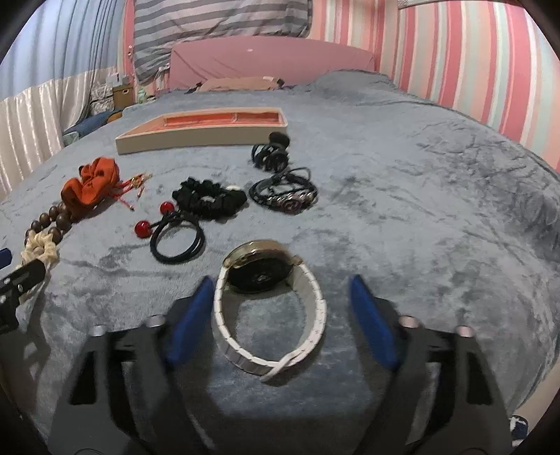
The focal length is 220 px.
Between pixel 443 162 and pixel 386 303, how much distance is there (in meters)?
0.407

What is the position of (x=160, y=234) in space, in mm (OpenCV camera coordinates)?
(-100, 10, 162)

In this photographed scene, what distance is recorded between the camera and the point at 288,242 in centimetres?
17.4

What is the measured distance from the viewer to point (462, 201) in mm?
251

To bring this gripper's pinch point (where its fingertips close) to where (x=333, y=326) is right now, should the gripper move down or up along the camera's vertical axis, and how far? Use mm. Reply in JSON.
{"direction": "down", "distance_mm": 26}

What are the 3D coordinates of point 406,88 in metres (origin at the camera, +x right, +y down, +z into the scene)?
(1.003, -1.070, 1.259)

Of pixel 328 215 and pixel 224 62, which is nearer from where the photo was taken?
pixel 328 215

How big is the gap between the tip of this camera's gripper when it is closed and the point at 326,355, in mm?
52

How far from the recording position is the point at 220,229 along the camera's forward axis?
0.581ft

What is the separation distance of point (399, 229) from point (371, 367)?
0.146m

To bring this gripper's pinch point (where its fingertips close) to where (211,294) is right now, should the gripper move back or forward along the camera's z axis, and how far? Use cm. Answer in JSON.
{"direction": "back", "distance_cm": 2.7}

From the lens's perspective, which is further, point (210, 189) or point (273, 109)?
point (273, 109)

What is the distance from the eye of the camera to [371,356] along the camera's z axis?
0.099 metres

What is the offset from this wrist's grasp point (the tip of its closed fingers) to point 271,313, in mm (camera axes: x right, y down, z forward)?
(-7, 19, -6)

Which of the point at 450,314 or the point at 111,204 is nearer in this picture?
the point at 450,314

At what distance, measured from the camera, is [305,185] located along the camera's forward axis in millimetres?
239

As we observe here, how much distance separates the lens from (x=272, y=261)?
0.406 ft

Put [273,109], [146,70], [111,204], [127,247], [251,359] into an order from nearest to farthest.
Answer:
[251,359] → [127,247] → [111,204] → [273,109] → [146,70]

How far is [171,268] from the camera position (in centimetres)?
13.4

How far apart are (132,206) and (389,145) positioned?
0.459 meters

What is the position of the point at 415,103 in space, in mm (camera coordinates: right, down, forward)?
(474, -416, 562)

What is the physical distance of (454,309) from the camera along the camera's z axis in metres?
0.113

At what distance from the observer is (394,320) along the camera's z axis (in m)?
0.075

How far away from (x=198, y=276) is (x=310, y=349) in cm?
8.6

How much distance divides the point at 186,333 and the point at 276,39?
221.9cm

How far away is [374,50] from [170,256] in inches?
97.27

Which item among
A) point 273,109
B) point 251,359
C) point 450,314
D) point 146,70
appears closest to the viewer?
point 251,359
